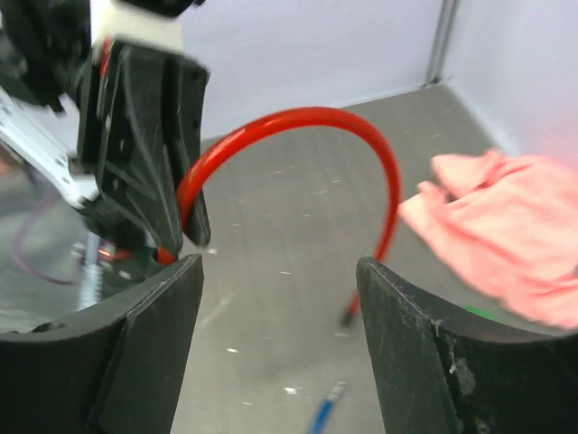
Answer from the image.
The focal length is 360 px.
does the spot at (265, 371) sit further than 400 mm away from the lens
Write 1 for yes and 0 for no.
1
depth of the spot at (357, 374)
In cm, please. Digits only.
50
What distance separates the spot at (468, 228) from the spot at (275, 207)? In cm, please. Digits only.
34
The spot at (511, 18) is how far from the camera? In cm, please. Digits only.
64
